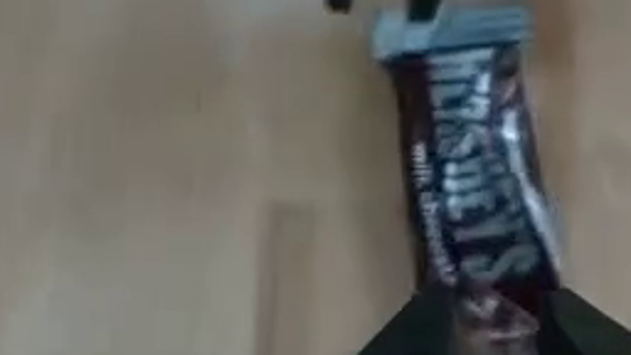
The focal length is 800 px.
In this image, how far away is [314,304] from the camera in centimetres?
15.1

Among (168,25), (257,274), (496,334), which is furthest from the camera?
(168,25)

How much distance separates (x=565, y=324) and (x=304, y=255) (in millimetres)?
72

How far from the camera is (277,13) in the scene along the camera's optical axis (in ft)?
0.60

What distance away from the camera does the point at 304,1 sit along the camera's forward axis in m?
0.19

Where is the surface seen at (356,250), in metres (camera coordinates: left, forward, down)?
(-0.008, 0.155, 0.014)

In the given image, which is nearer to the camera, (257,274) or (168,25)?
(257,274)

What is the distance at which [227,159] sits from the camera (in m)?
0.17

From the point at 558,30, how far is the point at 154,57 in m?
0.09

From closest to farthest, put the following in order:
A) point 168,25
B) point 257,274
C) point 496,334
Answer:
point 496,334, point 257,274, point 168,25

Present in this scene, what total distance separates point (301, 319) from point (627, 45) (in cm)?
9.4

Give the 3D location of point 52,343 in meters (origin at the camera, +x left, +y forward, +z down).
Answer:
(0.046, 0.151, 0.030)

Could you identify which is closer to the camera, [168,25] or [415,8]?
[415,8]

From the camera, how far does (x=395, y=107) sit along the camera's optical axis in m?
0.17

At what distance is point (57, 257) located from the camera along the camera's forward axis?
16.0 cm

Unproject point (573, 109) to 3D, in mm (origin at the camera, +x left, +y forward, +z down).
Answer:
(-55, 166, -15)

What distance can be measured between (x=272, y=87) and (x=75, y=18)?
0.157ft

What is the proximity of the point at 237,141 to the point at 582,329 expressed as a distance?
9.6cm

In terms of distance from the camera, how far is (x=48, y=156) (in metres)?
0.17

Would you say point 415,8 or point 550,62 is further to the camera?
point 550,62

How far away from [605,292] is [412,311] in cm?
6.6

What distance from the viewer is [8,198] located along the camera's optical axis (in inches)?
6.56

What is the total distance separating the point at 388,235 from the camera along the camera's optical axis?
0.16 metres
